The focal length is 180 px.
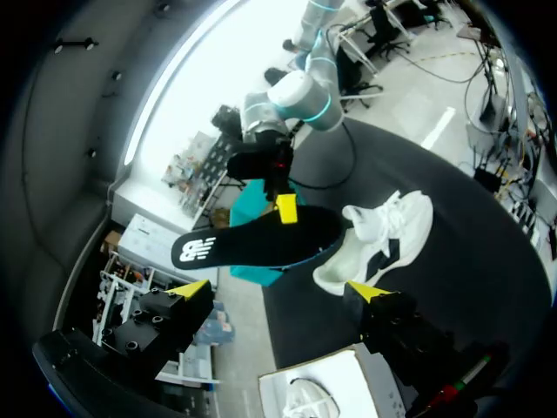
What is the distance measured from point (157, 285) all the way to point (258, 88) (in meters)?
3.675

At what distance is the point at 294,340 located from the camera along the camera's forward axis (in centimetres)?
42.8

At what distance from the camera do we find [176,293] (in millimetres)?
72

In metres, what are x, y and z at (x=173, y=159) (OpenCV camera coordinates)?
(-2.005, -1.028, 2.989)

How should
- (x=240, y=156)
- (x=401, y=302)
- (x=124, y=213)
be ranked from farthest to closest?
(x=124, y=213)
(x=240, y=156)
(x=401, y=302)

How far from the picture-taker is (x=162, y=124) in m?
2.540

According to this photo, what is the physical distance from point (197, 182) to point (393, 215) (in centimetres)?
344.8

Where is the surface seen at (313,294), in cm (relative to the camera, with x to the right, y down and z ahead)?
(9.6, 22.2, 46.4)

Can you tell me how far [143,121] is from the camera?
211.1 centimetres

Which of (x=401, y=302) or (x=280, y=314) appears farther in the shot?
(x=280, y=314)

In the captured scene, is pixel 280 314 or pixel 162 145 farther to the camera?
pixel 162 145

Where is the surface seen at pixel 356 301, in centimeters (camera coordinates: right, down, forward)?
(4.0, 4.5, 8.1)

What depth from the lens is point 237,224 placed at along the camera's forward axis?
807mm

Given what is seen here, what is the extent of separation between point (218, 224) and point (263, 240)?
11.137 feet

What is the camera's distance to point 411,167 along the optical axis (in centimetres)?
37.5

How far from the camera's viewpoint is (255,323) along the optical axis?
1.740 meters

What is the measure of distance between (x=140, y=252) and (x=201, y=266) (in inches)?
115.09

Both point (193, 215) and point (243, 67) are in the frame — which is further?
point (193, 215)

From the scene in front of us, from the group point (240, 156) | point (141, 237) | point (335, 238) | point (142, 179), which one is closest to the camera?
point (335, 238)

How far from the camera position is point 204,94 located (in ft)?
7.928

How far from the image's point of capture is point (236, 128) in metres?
2.482

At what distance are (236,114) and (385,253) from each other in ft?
8.853

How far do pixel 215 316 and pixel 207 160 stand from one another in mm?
2366
